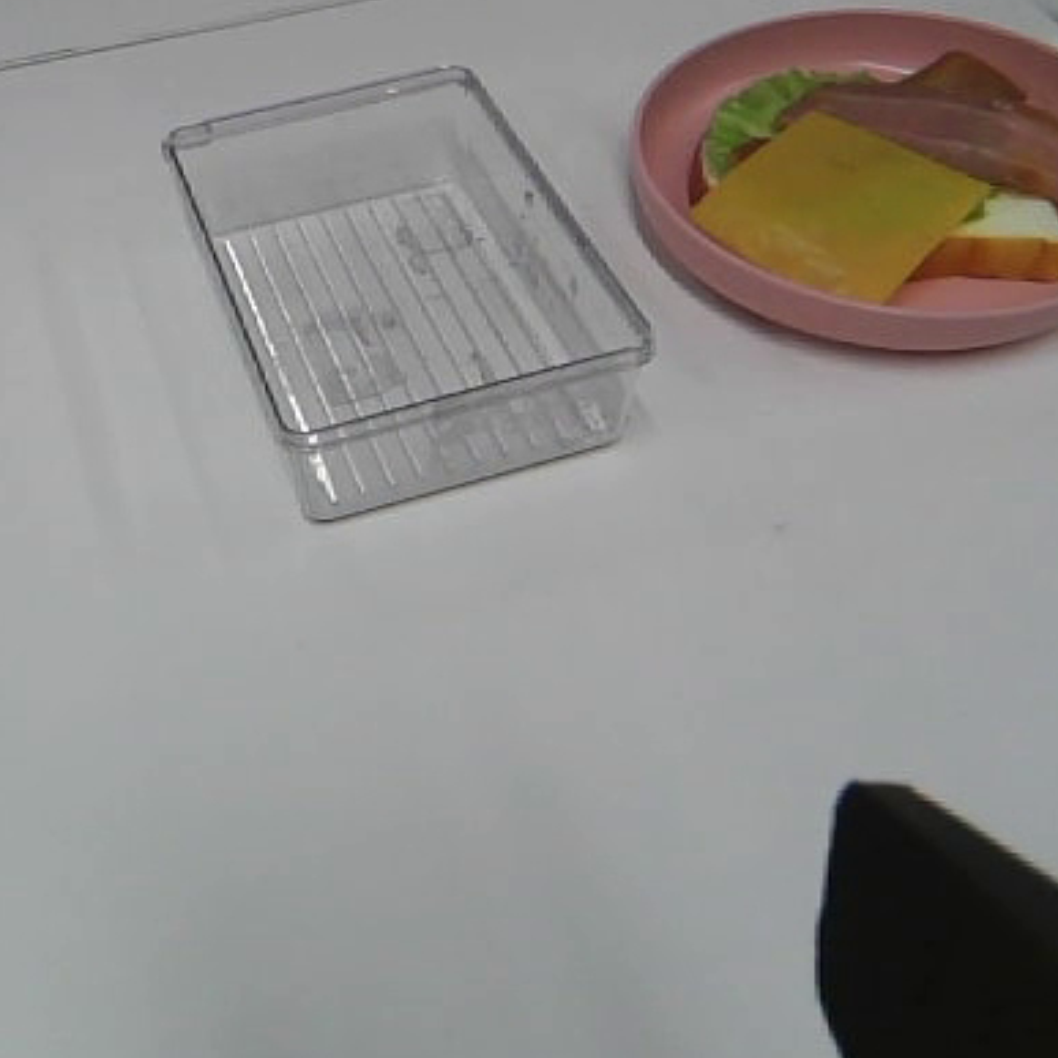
(1) Which vertical rule-of-thirds line is the cheese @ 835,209 nearer to: right or left?
A: right
B: left
Solution: A
(2) Suppose the robot wants the cheese to leave its view as fast as possible. Should it rotate the camera right or left?
A: left
B: right
Solution: A
(3) If air were blown at the pink plate @ 933,315 from the outside inward toward the photo's middle, which way would the pink plate @ 933,315 be pushed, left or right?
A: right
B: left
Solution: B
